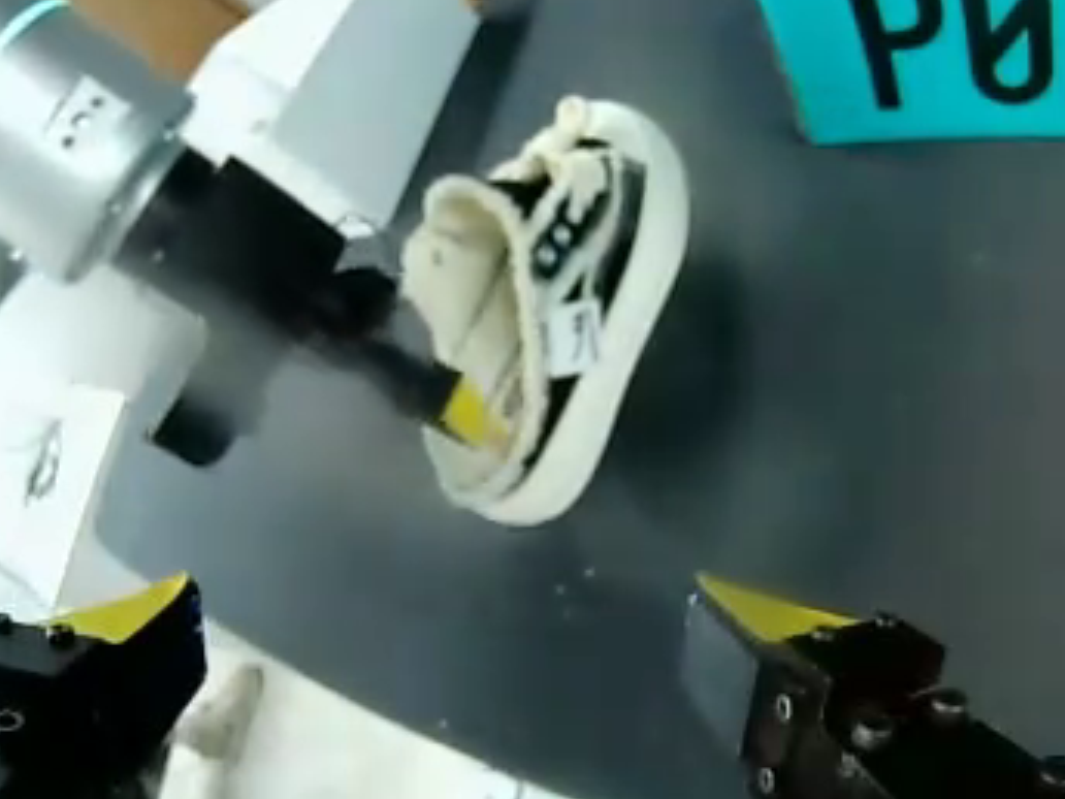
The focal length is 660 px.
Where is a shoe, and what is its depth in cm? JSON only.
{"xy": [540, 264], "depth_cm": 30.6}
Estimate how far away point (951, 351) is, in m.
0.233
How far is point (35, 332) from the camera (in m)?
1.353
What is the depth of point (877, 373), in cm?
25.6
